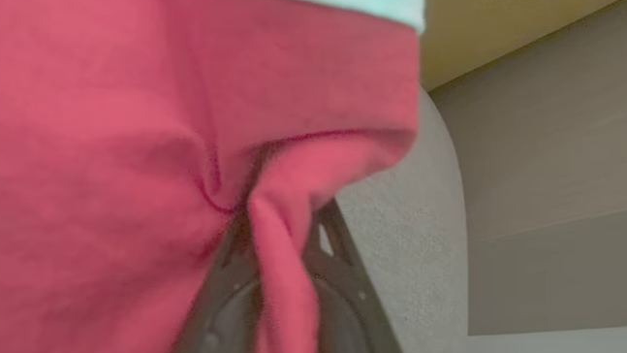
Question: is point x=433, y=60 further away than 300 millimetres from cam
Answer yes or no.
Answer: Yes.

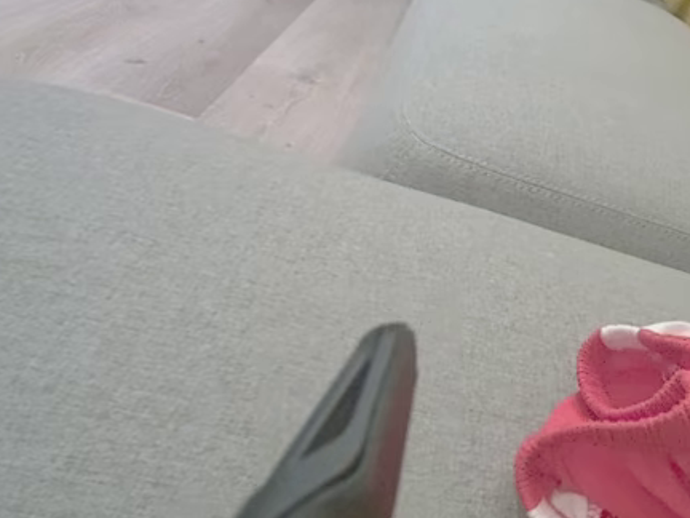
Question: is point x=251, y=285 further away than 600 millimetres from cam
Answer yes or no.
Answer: No.

